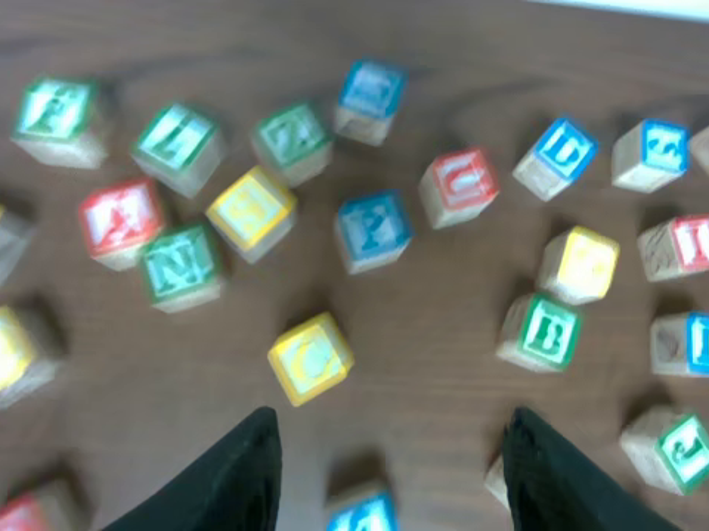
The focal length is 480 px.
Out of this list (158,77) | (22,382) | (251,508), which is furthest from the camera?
(158,77)

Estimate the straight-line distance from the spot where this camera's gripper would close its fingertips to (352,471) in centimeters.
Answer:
17.4

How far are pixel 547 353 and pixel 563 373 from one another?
0.041 meters

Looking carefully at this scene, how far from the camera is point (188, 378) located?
256 mm

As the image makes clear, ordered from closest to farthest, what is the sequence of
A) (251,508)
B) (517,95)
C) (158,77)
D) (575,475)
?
1. (575,475)
2. (251,508)
3. (158,77)
4. (517,95)

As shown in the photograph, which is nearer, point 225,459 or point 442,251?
point 225,459

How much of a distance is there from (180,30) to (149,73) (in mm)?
35

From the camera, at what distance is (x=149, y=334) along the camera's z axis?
10.20 inches

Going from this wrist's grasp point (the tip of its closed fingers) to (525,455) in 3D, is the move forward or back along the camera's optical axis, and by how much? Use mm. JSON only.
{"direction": "back", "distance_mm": 22}

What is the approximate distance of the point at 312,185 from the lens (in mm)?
286

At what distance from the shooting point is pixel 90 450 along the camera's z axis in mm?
244

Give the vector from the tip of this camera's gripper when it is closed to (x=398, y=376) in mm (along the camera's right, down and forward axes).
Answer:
(19, 28, 171)

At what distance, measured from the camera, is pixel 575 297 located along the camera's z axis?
26.8cm

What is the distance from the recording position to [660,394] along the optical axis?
10.93 inches

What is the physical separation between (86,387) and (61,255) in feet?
0.232

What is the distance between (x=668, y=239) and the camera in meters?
0.272

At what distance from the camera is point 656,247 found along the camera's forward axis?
0.926ft

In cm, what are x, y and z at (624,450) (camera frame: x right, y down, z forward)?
(15.7, 10.8, 26.7)

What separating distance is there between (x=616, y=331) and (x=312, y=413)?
0.623 ft

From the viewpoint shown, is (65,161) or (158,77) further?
(158,77)

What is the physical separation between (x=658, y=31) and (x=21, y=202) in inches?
17.15

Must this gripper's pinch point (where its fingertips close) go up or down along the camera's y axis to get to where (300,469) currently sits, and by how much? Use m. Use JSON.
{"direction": "down", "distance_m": 0.072}

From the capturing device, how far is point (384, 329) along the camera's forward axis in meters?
0.271

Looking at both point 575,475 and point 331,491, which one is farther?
point 331,491

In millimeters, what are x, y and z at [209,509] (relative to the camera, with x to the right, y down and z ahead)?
(-19, 33, 66)

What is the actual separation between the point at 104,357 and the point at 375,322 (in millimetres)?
142

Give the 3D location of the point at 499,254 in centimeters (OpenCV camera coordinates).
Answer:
(8.9, -0.7, 28.8)
